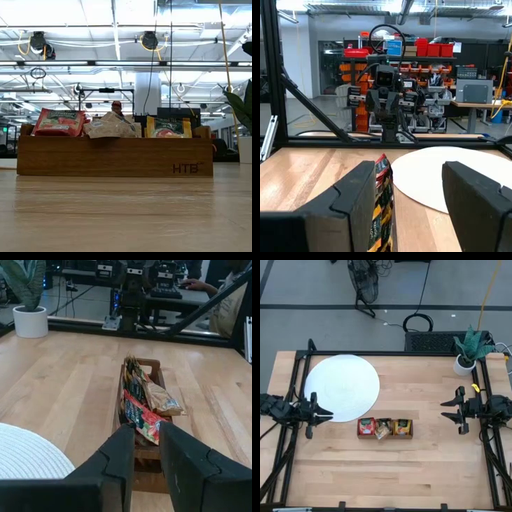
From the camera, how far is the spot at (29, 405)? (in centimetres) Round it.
Approximately 39 centimetres.
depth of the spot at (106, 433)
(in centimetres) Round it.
Looks like 34 centimetres.
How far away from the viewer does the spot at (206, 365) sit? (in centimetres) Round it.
The spot at (206, 365) sits about 60 centimetres away.
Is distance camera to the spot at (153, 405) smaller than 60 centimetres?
Yes
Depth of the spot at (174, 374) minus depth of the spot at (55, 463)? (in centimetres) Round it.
The spot at (174, 374) is farther by 26 centimetres.
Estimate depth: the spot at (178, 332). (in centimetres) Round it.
Somewhere near 74 centimetres.
